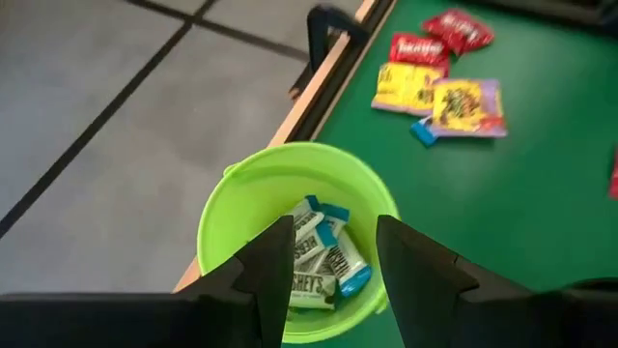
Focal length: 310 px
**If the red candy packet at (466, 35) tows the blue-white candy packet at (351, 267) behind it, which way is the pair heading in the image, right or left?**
right

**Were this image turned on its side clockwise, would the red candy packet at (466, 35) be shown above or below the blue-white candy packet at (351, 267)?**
below

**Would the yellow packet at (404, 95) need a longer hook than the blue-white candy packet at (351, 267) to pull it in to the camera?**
yes

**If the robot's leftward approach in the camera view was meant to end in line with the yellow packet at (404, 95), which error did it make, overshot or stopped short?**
overshot

